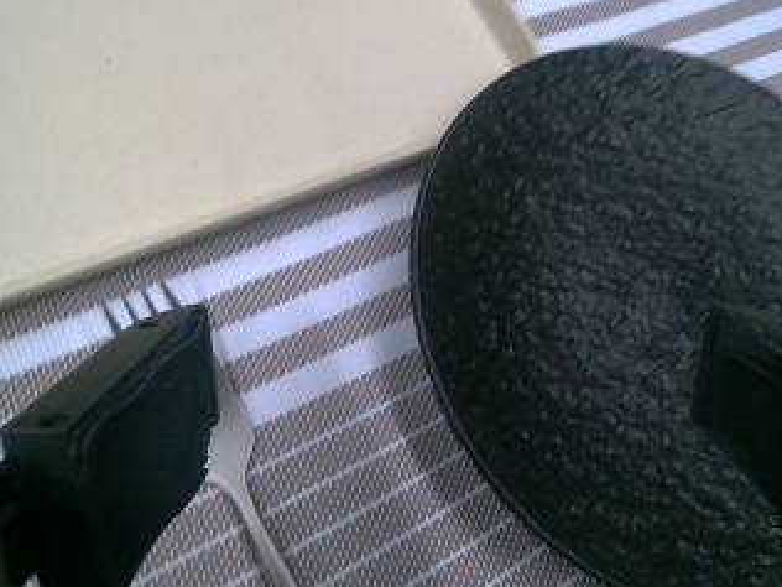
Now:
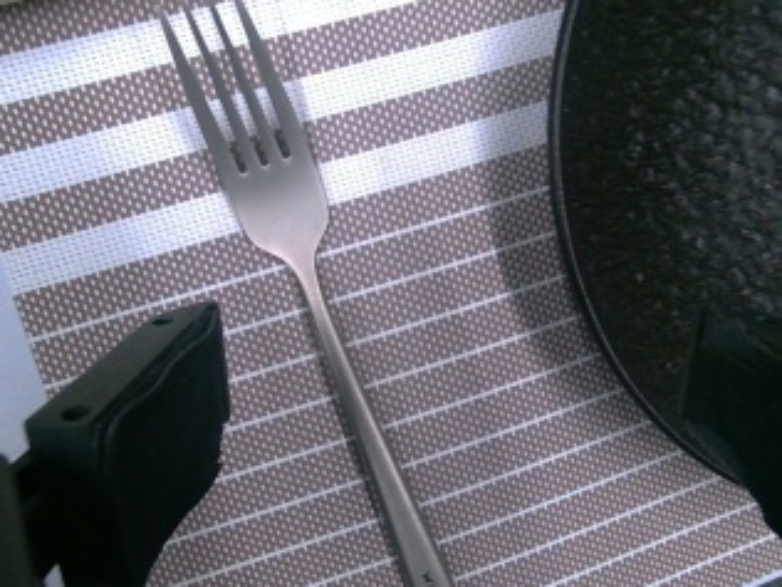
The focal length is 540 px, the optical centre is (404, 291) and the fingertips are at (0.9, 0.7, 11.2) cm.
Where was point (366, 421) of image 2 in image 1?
out of view
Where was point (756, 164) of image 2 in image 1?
[592, 327]
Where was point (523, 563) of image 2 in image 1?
out of view
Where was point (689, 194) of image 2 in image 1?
[547, 360]
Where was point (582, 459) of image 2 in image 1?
out of view
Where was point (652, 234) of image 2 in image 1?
[525, 397]
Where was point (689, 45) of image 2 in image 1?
[511, 255]
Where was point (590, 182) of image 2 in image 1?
[461, 366]
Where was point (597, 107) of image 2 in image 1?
[453, 310]
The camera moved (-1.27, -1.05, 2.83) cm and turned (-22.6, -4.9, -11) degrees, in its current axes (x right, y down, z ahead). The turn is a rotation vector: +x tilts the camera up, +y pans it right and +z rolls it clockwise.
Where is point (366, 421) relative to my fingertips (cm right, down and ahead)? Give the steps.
In image 1: out of view, so can't triangulate
Depth by eye ~ 14.8 cm
Right of the camera = (x - centre x) * depth / focal length = (366 - 404) * 14.8 / 540 = -1.0 cm
Down from the camera = (y - centre y) * depth / focal length = (421 - 291) * 14.8 / 540 = 3.6 cm
Offset = (right, down, depth) - fingertips = (-1.0, 3.6, 14.8) - (0.9, 0.7, 11.2) = (-1.9, 2.9, 3.6) cm
Between the fingers? no
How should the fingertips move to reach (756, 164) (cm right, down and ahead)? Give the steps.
In image 1: (592, 327)
Lens distortion: small
With the camera's turn undone = (592, 327) rotated by (22.6, 4.9, 11) degrees = (665, 150)
Shift in x = 665 - 756 = -91 px
Pixels from centre = 665 - 404 = 261 px
Depth = (focal length * move right - pixels from centre * move ahead) / shift = (540 * (-1.27) - 261 * 2.83) / (-91) = (-685.8 - 738.63) / (-91) = -1424.43 / (-91) = 15.7 cm
Right of the camera = (x - centre x) * depth / focal length = (756 - 404) * 15.7 / 540 = 10.2 cm
Down from the camera = (y - centre y) * depth / focal length = (164 - 291) * 15.7 / 540 = -3.7 cm
Offset = (right, down, depth) - fingertips = (10.2, -3.7, 15.7) - (0.9, 0.7, 11.2) = (9.3, -4.4, 4.5) cm
Between the fingers? no
